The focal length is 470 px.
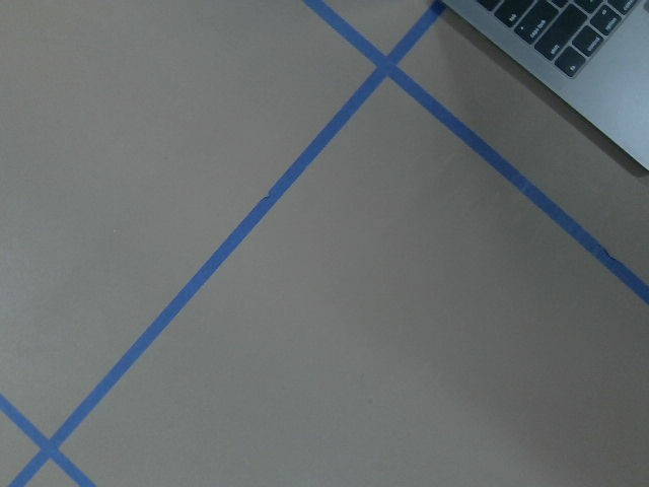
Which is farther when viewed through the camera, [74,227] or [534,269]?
[74,227]

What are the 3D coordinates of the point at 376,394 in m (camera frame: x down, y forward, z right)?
(0.114, 0.360, 0.040)

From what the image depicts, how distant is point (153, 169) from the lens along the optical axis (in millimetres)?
367

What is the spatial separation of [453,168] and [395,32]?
0.364 ft

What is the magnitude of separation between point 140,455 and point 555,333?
1.095 feet

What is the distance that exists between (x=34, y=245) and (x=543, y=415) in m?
0.415

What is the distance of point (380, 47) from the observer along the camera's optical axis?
1.162 ft

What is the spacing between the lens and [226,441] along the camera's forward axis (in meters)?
0.368

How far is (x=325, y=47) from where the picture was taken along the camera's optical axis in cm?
35.7

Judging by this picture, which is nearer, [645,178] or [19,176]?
[645,178]

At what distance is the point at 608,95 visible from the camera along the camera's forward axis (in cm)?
34.1

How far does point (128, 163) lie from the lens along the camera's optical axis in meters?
0.369

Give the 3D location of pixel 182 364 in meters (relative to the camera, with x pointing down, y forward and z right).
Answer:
(0.093, 0.369, -0.112)

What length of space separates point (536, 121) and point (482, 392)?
0.676 feet

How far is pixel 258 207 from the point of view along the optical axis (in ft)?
1.190

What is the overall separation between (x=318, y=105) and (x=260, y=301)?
0.157 m

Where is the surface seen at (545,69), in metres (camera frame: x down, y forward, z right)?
(-0.129, 0.344, 0.162)

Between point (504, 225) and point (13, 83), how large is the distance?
39.9 centimetres

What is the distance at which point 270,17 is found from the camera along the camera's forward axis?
359 mm

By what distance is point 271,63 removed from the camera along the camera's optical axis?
360 millimetres
